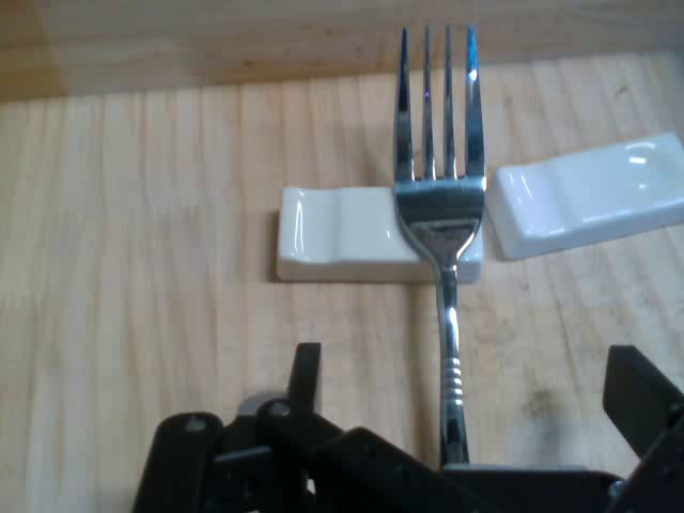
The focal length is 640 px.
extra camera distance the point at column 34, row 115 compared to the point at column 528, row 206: 3.7cm
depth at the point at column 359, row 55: 27.8cm
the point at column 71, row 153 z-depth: 27.0cm
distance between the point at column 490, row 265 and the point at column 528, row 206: 2.6cm
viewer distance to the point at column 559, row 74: 28.9cm
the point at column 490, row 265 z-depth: 24.8cm
